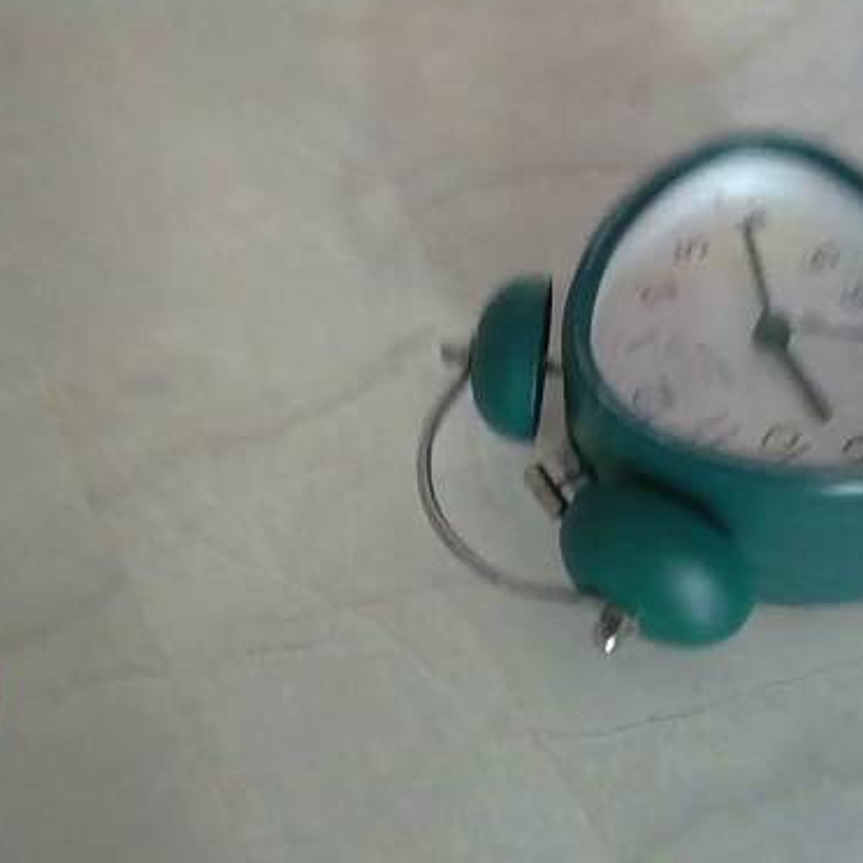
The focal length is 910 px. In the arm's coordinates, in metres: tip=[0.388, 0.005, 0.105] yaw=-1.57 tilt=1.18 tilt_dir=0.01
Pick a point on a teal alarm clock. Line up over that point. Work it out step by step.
Teal alarm clock: pixel (792, 379)
Spot straight below the gripper: (452, 852)
Gap right in the image ≈ 0.067 m
Gap up in the image ≈ 0.070 m
Image right, in the arm's axes = (cos(yaw), sin(yaw)) = (cos(-1.57), sin(-1.57)) = (0.001, -1.000)
Image up, in the arm's axes = (-sin(yaw), cos(yaw)) = (1.000, 0.001)
Move = gap right × image right + gap up × image up = 0.067 × (0.001, -1.000) + 0.070 × (1.000, 0.001) = (0.070, -0.067) m
Target = tip + move = (0.388, 0.005) + (0.070, -0.067) = (0.458, -0.062) m
Length of the move = √(0.070² + (-0.067)²) = 0.097 m
Lined up to begin with (within 0.02 m)? 0.097 ≥ 0.02, so no
